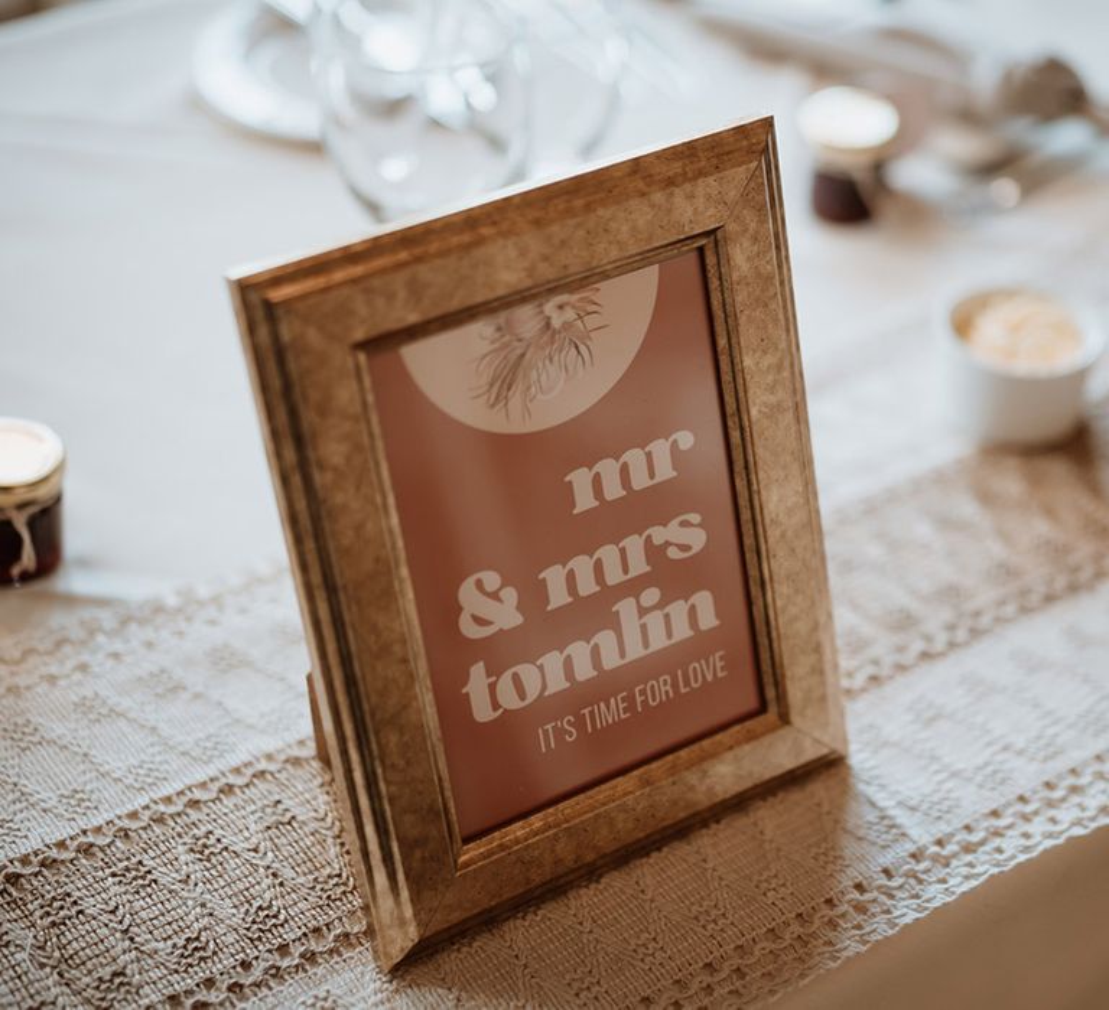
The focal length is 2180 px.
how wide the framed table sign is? 17.5 centimetres.
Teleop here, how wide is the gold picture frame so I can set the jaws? 17.5 centimetres.
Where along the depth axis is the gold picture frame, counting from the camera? 66.5 centimetres.
